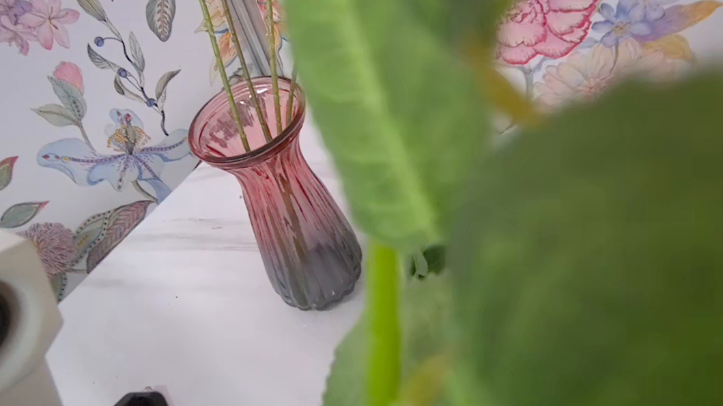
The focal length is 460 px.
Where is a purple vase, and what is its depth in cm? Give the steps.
Position in the image: (306, 240)
Endpoints: (237, 106), (349, 292)
Span in pixels = sqrt((349 - 237)^2 + (292 - 106)^2) = 217 px
Physical span: about 21.2 cm
Distance from the camera = focal length * physical span / span in pixels = 460 * 21.2 / 217 = 44.9 cm
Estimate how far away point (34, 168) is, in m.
0.60
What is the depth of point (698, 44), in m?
0.40
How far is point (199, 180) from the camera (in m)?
0.69
